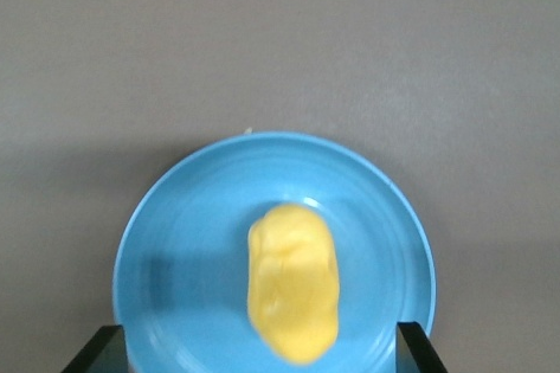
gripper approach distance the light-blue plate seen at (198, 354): 124 mm.
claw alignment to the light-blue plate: Left: 48 mm, down: 77 mm.
